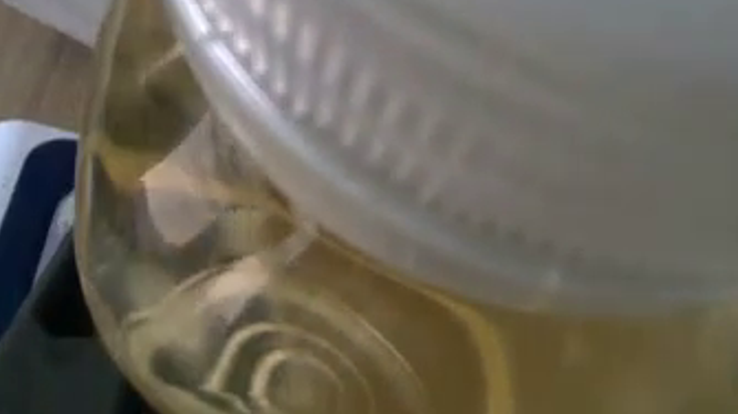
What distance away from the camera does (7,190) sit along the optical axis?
188 mm

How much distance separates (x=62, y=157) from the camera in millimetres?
201

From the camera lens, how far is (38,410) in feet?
0.239

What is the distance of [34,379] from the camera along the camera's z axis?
0.248 feet

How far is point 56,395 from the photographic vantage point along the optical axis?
7.4 centimetres
